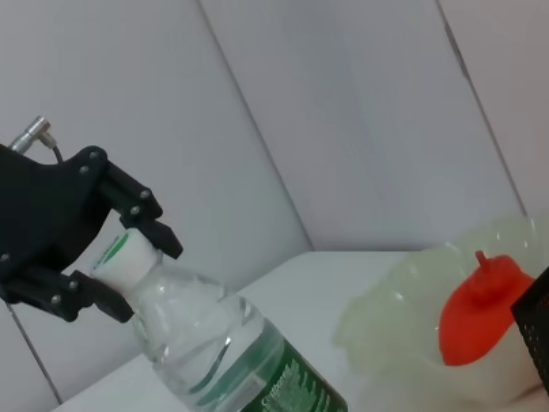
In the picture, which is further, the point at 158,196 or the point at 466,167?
the point at 158,196

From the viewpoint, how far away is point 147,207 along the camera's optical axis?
40.9 cm

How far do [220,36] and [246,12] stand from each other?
0.079 metres

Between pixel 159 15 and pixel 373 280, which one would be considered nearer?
pixel 373 280

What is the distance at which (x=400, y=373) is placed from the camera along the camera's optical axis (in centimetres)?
53.7

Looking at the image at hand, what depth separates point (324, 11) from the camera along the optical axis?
0.805 meters

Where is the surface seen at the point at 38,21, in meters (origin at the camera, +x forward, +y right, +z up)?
(0.904, -0.260, 0.204)

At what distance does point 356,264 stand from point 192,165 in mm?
239

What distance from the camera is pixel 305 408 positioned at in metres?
0.425

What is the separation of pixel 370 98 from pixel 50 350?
44.3 cm

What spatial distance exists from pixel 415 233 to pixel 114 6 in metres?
0.430

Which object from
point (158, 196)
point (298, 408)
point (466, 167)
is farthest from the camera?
point (158, 196)

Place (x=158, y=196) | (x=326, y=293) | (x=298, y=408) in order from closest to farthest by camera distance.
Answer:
1. (x=298, y=408)
2. (x=326, y=293)
3. (x=158, y=196)

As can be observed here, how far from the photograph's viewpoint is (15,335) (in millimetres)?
892

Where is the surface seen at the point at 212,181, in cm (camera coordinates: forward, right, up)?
(100.8, -7.6, 3.0)

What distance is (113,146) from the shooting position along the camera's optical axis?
3.105ft

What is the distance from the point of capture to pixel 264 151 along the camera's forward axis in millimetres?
1040

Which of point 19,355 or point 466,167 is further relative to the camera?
point 19,355

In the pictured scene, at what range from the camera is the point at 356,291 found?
32.25 inches

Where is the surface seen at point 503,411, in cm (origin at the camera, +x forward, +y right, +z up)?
(50.8, 13.8, -12.4)

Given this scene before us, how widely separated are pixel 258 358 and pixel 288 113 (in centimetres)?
57.2

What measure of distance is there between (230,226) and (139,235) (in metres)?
0.610

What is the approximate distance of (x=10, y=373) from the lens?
0.887 metres
